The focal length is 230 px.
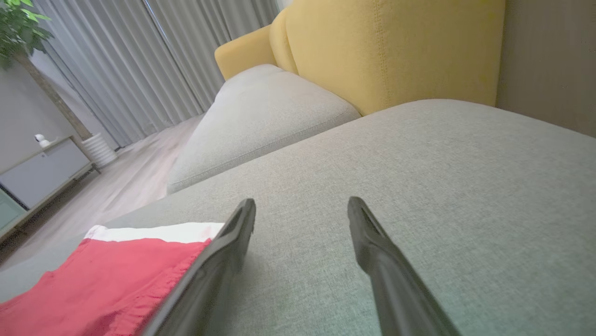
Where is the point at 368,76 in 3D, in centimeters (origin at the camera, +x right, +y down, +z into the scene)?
(16.0, -25.3, 52.3)

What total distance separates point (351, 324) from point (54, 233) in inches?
89.80

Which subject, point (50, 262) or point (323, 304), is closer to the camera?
point (323, 304)

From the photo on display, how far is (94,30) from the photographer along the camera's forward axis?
274.8 centimetres

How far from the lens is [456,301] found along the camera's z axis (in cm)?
13.3

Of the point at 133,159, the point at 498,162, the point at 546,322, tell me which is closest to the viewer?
the point at 546,322

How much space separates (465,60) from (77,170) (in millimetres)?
3187

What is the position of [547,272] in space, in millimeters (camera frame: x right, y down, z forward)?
(148, 51, 128)

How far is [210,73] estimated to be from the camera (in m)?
3.260

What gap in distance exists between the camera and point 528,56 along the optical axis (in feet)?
1.448

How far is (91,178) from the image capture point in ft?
8.282

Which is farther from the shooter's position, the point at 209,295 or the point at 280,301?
the point at 280,301

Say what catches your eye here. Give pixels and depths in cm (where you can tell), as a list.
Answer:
- low grey cabinet (42, 172): 190.2 cm
- potted plant (18, 28)
- mustard-yellow backrest (396, 51): 45.2 cm

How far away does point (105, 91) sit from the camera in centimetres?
309.1

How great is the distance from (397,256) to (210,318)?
0.059m

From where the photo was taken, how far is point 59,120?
2558mm

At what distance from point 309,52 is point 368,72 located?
21.40 inches

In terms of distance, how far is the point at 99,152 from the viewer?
2688 mm
